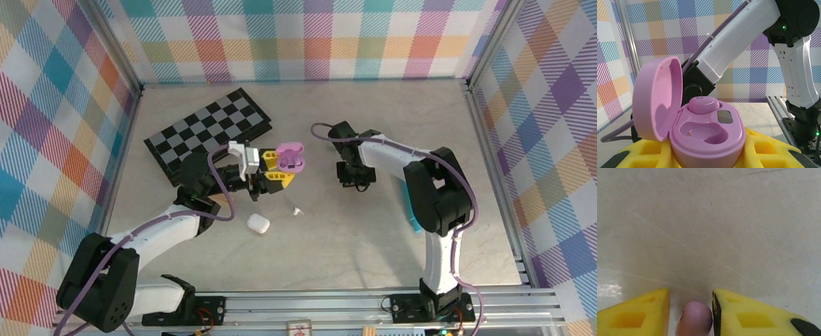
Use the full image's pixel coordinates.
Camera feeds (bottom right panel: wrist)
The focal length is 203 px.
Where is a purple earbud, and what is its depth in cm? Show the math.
Pixel: (694, 323)
Edges: (679, 321), (711, 327)
Size in the image = √((711 − 679)² + (327 − 321)²) = 33 px
True size ≈ 1.4 cm
Distance from the camera = focal length × true size ÷ size in the image = 203 × 1.4 ÷ 33 = 8.6 cm
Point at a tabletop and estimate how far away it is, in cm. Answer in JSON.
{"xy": [690, 175], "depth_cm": 8.1}
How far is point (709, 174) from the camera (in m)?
0.081
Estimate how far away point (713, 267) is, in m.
0.092
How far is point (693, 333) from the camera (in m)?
0.083
